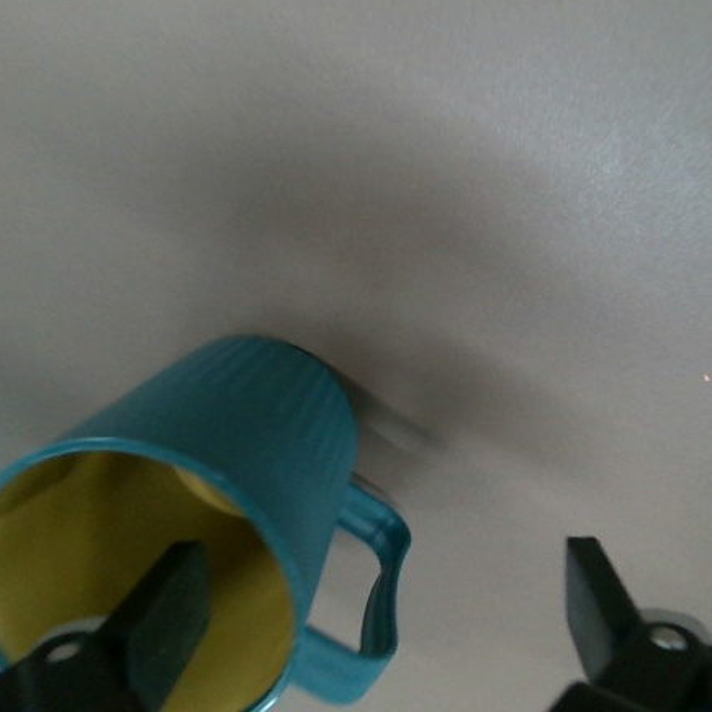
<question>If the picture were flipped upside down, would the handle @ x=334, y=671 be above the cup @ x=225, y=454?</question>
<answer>yes</answer>
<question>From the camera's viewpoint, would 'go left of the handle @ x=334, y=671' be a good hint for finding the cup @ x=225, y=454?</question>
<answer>yes</answer>
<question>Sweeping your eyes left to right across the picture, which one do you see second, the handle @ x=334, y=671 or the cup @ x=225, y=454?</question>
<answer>the handle</answer>
